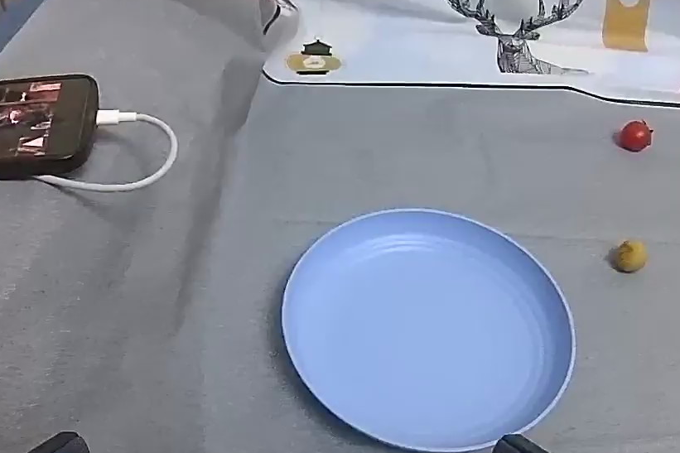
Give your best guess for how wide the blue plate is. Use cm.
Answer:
19.6 centimeters
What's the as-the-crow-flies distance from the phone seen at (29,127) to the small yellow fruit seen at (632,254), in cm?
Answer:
44.0 centimeters
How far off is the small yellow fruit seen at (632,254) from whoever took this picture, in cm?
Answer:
44.1 centimeters
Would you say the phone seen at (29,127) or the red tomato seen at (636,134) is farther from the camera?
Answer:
the red tomato
